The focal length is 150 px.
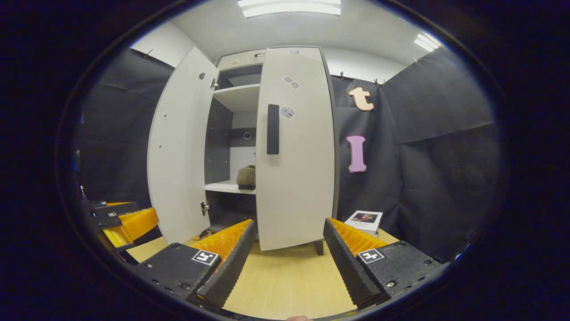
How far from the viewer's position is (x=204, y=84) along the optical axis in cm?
41.3

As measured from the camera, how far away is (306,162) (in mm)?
444

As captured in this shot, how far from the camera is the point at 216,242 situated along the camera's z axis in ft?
0.30

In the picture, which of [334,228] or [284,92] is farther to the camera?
[284,92]

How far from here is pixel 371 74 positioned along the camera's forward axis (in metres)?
1.00

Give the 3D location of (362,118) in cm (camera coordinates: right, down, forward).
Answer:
(61.8, -41.0, 97.3)

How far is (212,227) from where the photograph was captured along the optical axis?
18.63 inches

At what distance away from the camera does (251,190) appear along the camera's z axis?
18.08 inches

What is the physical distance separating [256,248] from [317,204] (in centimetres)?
36.0

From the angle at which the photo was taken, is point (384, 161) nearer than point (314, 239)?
No

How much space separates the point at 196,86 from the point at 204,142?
0.839 ft

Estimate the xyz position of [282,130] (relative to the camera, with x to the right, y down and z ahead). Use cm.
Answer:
(-1.0, -11.5, 42.9)

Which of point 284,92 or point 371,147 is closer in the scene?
point 284,92

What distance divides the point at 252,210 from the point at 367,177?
86.6 centimetres

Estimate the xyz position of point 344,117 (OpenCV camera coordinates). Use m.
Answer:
(0.457, -0.413, 0.989)

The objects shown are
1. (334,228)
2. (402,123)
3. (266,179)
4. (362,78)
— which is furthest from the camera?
(362,78)

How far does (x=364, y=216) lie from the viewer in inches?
25.65

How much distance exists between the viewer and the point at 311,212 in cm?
44.3

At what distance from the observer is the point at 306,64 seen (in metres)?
0.46

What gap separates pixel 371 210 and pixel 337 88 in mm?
1209

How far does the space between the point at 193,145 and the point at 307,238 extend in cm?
54.6

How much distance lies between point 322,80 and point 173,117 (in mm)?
548

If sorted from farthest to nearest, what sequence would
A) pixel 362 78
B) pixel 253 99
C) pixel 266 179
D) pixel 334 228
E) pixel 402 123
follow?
pixel 362 78
pixel 402 123
pixel 253 99
pixel 266 179
pixel 334 228
